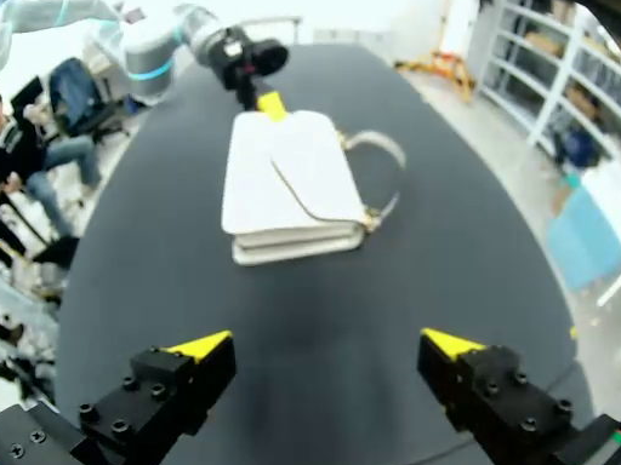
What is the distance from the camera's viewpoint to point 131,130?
2.020 m

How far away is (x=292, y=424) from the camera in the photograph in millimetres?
173

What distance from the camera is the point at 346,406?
18.3cm

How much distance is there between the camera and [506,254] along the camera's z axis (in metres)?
0.271

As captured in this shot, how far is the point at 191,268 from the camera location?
26.2 centimetres

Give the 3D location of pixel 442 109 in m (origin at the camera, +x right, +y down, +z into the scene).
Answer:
(1.312, -1.266, 2.162)

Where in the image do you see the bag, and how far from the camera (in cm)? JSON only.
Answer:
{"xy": [290, 181], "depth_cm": 25.4}

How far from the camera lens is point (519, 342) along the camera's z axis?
0.663 feet

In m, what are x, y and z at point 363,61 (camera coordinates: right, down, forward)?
(0.165, -0.572, 0.708)

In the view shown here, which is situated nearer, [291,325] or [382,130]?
[291,325]

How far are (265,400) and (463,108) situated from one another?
10.155ft

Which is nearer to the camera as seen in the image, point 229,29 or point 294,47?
point 229,29

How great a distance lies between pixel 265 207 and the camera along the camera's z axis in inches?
9.19

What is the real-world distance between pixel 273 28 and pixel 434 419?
2.899 metres

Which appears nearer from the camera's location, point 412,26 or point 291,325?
point 291,325

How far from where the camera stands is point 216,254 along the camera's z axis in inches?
10.71

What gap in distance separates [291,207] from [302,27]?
269.6 cm

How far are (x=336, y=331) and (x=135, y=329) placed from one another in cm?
21.3
